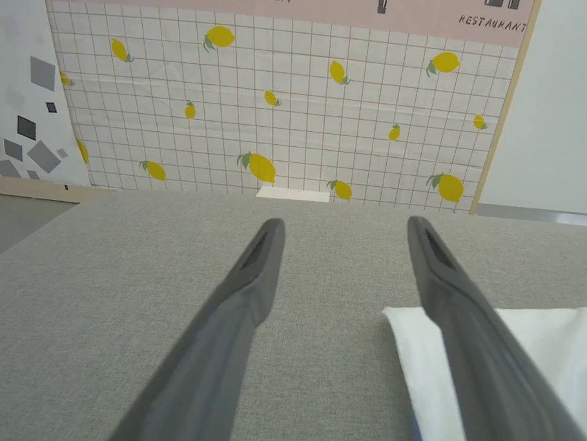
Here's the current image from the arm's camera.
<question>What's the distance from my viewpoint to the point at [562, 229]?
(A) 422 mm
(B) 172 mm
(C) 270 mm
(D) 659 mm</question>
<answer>(A) 422 mm</answer>
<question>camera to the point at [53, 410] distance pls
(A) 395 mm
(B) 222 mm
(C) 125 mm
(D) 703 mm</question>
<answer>(B) 222 mm</answer>
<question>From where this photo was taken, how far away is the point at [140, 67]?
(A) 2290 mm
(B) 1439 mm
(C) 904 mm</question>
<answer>(C) 904 mm</answer>
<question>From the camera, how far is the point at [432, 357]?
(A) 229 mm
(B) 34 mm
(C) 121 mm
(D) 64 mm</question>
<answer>(A) 229 mm</answer>
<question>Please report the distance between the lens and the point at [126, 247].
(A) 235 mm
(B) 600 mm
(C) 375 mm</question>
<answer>(C) 375 mm</answer>
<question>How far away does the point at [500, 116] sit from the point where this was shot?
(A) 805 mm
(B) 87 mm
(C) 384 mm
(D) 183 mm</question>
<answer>(A) 805 mm</answer>
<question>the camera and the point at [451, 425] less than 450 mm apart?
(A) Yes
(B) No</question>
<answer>(A) Yes</answer>
